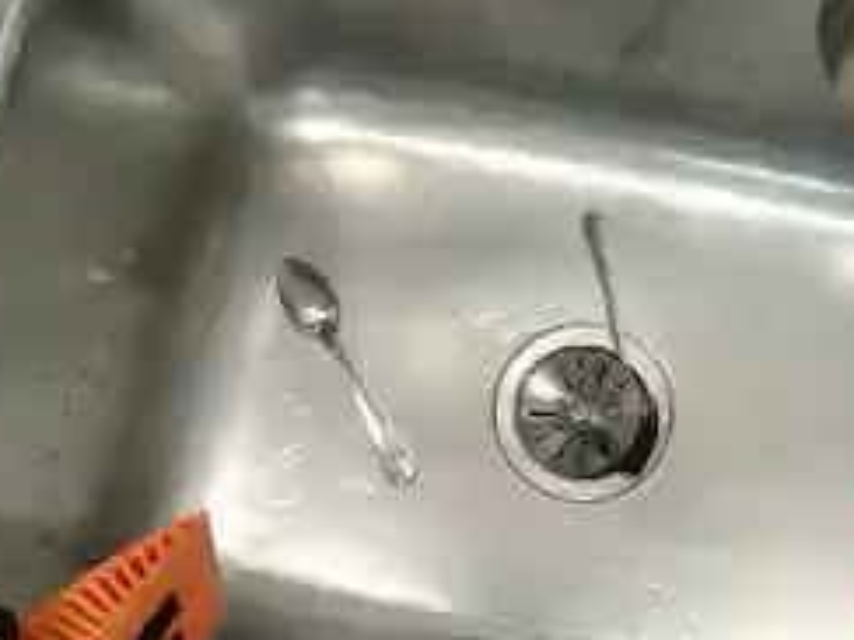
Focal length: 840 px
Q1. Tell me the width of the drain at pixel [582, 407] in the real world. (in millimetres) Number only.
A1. 110

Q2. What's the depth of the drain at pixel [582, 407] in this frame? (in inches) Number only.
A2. 21.1

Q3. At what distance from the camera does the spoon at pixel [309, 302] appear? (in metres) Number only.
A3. 0.530

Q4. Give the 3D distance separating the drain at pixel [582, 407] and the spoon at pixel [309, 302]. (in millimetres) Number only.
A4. 186

